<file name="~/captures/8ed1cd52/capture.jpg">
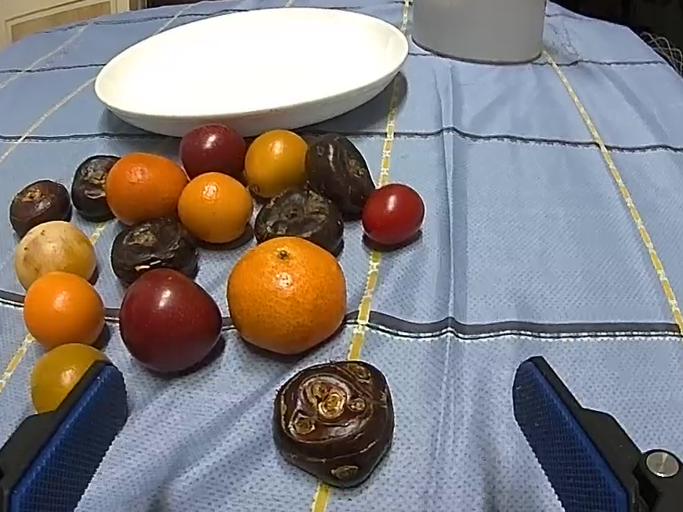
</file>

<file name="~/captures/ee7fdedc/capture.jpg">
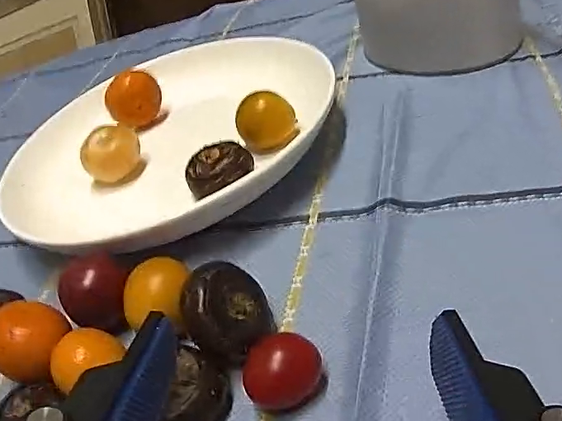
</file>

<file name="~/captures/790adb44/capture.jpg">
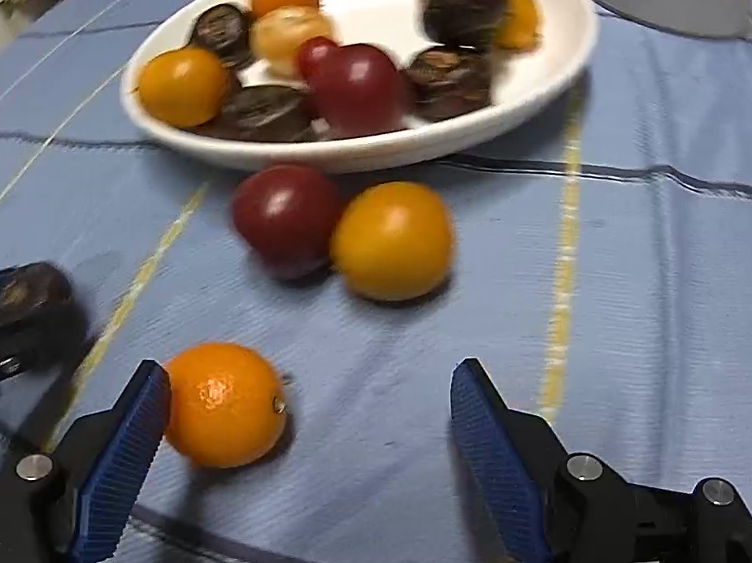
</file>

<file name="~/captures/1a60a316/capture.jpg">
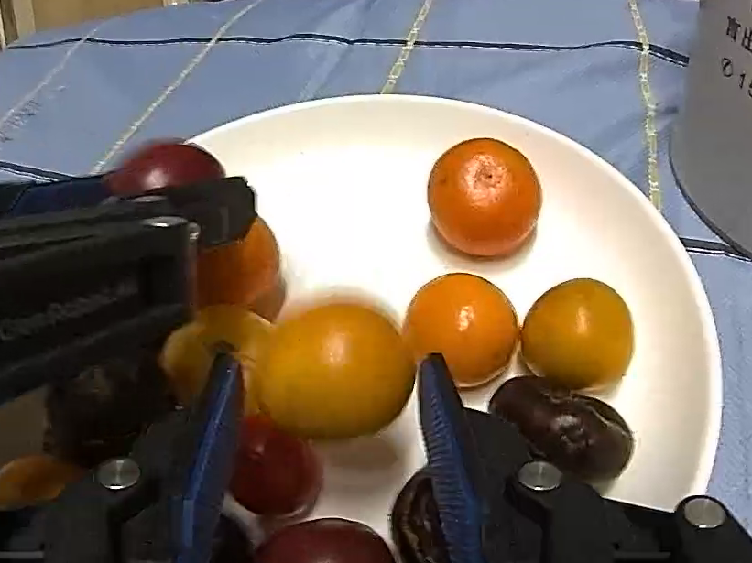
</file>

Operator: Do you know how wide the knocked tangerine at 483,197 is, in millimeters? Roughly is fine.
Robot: The real width of the knocked tangerine at 483,197 is roughly 44 mm.
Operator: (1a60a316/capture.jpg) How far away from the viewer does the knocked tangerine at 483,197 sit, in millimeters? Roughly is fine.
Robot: Looking through the camera, the knocked tangerine at 483,197 is about 202 mm away.
